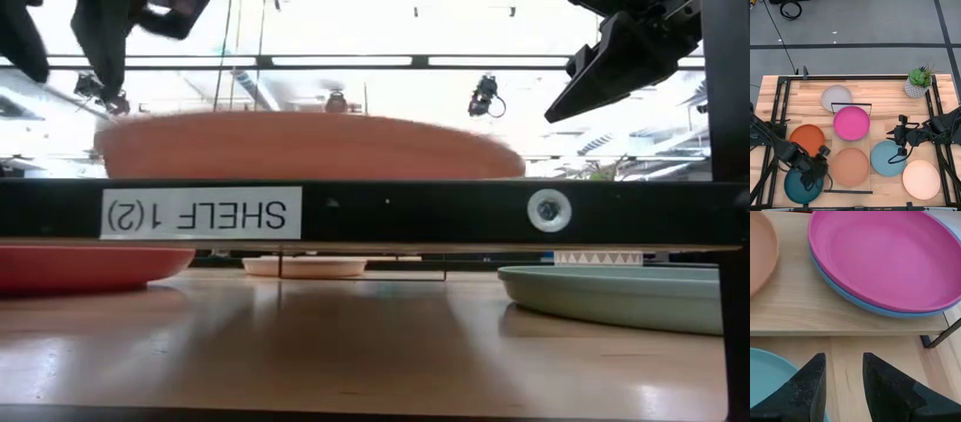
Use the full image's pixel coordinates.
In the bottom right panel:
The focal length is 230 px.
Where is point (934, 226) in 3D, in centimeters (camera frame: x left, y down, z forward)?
(-10.2, -12.0, 31.9)

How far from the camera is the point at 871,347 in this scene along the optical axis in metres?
0.287

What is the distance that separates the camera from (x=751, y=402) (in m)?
0.213

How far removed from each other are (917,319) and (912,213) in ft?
0.505

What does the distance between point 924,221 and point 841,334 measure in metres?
0.199

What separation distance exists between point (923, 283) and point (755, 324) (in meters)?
0.195

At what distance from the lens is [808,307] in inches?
9.41

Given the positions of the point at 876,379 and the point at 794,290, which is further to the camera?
the point at 794,290

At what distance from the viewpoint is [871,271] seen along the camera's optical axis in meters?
0.274

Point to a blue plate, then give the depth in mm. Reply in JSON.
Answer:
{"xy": [866, 305], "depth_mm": 226}

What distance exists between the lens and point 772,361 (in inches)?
9.23

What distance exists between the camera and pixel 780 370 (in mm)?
234

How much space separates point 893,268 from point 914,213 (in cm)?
9.6

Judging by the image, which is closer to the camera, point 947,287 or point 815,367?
point 815,367

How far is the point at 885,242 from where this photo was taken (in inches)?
12.12

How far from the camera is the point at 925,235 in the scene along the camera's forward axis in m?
0.318

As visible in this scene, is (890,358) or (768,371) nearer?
(768,371)

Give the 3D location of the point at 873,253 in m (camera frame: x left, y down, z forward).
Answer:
(-0.021, -0.079, 0.292)
